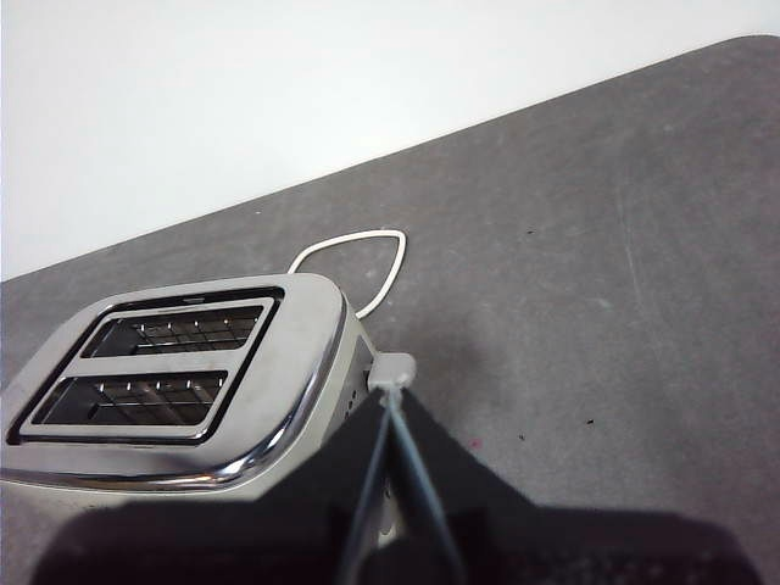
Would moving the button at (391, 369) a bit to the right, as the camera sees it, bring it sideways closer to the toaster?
no

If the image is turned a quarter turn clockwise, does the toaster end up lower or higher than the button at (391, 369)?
higher

